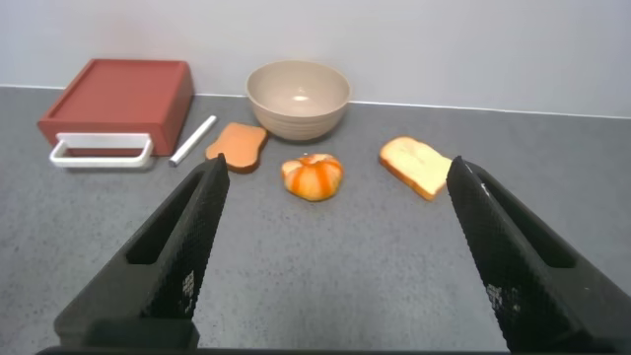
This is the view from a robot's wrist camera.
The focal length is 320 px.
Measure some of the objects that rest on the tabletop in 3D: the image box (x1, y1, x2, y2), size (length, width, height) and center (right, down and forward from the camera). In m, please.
orange striped bread bun: [281, 154, 343, 201], [0.097, 0.093, 0.044], [-0.006, -0.001, 0.542] m

